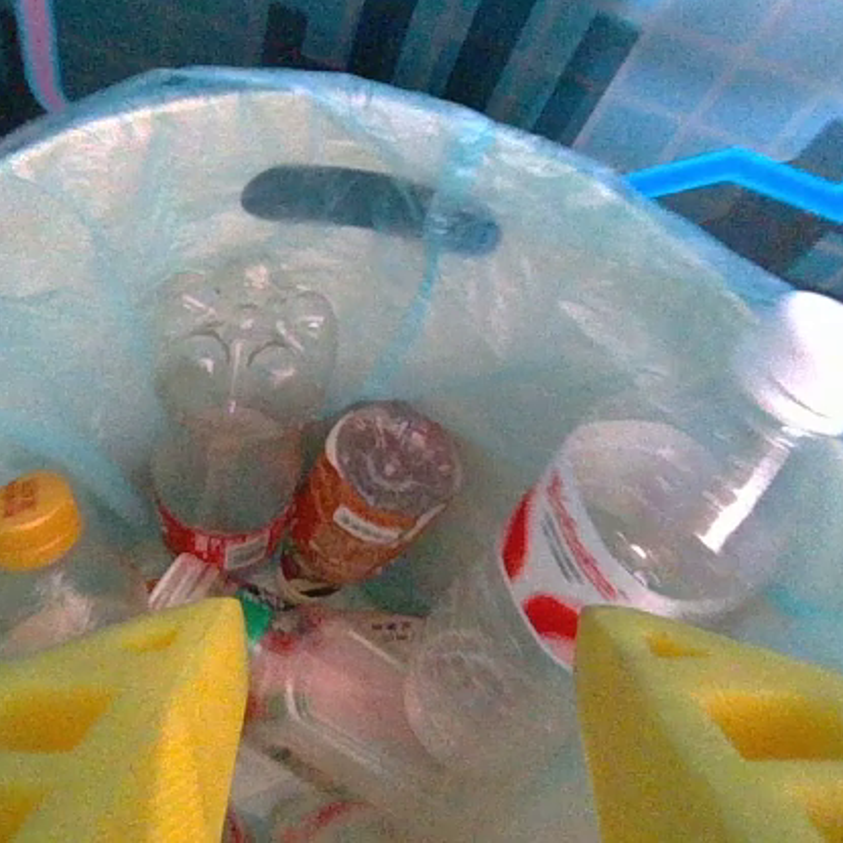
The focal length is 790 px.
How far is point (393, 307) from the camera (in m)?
0.29
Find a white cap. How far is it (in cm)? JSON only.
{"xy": [819, 366], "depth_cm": 18.2}
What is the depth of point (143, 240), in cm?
23.0
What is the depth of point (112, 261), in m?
0.23
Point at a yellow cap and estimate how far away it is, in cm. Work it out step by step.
Position in the image: (25, 523)
Endpoints: (8, 483), (48, 563)
Size in pixels = √((48 - 8)² + (563 - 483)²) = 89 px
Actual size ≈ 2.8 cm
Depth = focal length × actual size / size in pixels = 790 × 2.8 / 89 = 24.9 cm
